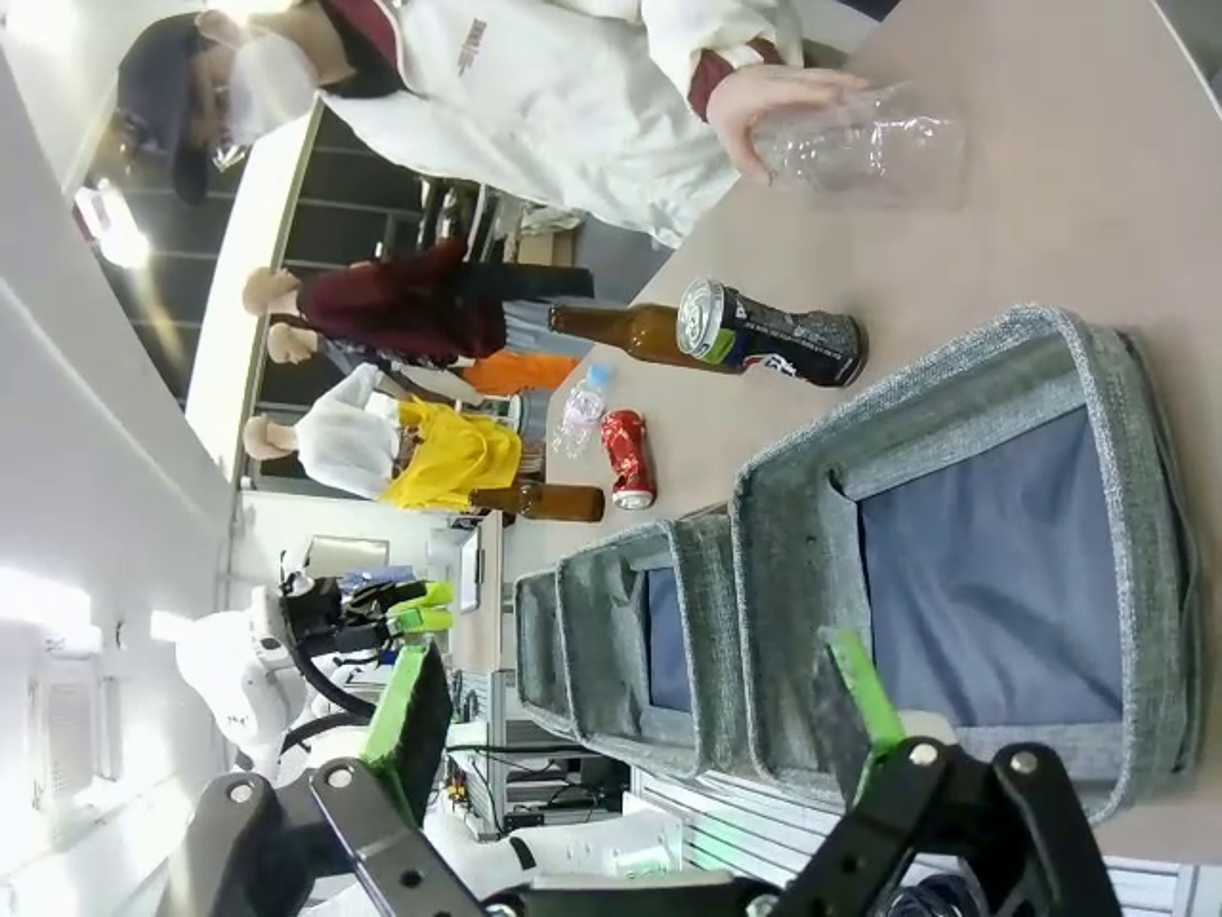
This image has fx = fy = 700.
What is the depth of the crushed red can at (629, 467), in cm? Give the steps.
Actual size ≈ 12.5 cm
Endpoints: (619, 412), (638, 509)
Size in pixels = sqrt((638 - 619)^2 + (509 - 412)^2) = 99 px
Distance = focal length * actual size / size in pixels = 700 * 12.5 / 99 = 88.4 cm
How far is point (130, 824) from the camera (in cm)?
259.3
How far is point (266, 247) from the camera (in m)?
5.15
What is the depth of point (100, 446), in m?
2.71
